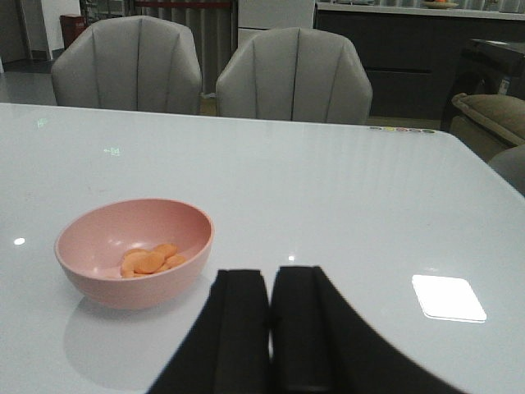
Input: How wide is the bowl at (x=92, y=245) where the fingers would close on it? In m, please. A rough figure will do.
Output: 0.12 metres
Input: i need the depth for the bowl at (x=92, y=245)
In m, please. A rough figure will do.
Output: 0.37 metres
